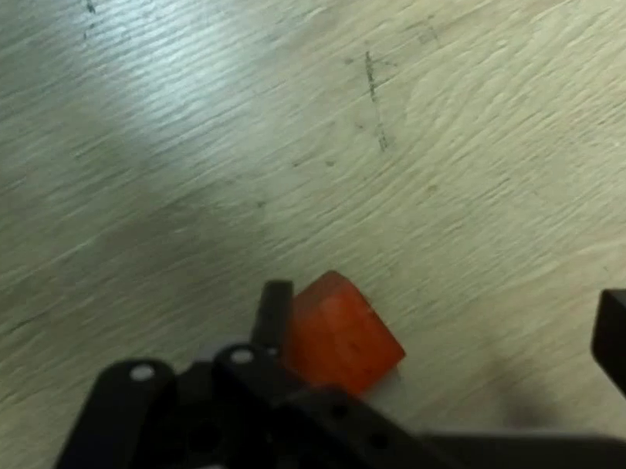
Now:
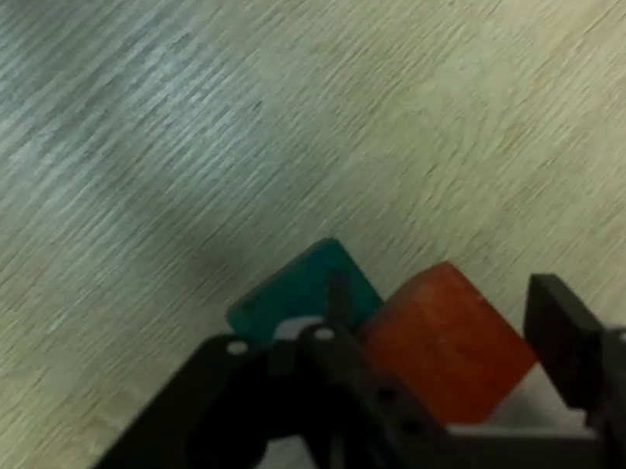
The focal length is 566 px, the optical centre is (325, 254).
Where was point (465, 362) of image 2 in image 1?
moved
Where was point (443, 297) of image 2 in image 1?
moved
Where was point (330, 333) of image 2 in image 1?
on the gripper
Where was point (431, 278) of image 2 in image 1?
moved
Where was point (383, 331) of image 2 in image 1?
moved
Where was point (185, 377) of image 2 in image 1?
on the gripper
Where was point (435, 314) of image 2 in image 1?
moved
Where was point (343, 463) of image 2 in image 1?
on the gripper
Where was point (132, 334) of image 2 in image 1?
out of view
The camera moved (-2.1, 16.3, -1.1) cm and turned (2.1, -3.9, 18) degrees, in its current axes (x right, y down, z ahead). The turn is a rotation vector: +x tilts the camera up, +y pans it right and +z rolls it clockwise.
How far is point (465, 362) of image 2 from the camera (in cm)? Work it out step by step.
Match in image 1: it moved, so can't triangulate
Depth by eye ≈ 15.3 cm
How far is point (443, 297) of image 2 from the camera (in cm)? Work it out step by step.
Match in image 1: it moved, so can't triangulate
Depth by eye ≈ 15.9 cm
